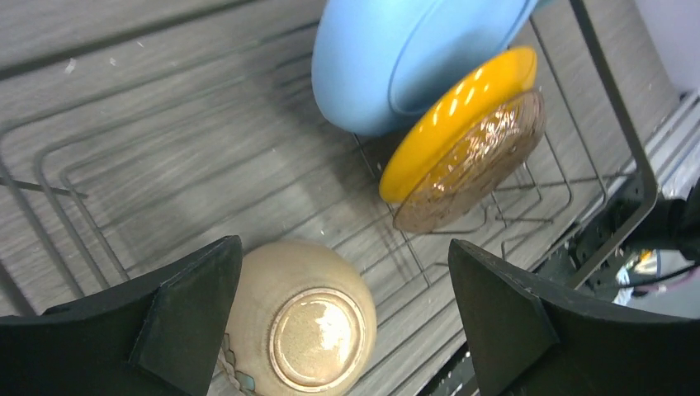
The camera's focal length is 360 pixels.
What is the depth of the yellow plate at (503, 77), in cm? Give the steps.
True size: about 13.5 cm
Edges: (379, 186), (533, 50)
Apparent size = sqrt((533 - 379)^2 + (186 - 50)^2) = 205 px
Depth = focal length * true size / apparent size = 360 * 13.5 / 205 = 23.7 cm
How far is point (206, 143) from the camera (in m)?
0.270
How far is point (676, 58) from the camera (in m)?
0.547
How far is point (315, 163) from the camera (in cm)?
30.3
